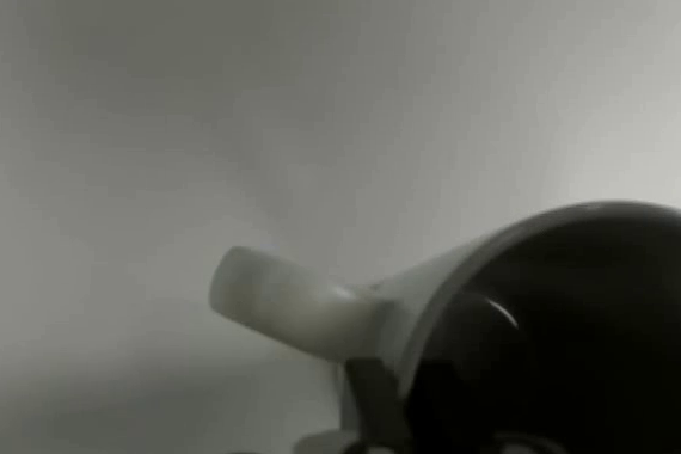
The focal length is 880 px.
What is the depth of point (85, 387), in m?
0.28
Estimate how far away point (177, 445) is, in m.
0.28
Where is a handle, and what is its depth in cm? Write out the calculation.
Location: (318, 314)
Opposite edges: (282, 341), (310, 271)
Size in pixels = √((310 - 282)² + (341 - 271)²) = 75 px
Physical size ≈ 1.8 cm
Distance = focal length · physical size / size in pixels = 880 · 1.8 / 75 = 21.1 cm
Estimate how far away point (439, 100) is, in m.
0.28
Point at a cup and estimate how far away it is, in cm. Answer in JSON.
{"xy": [620, 326], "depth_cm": 22.6}
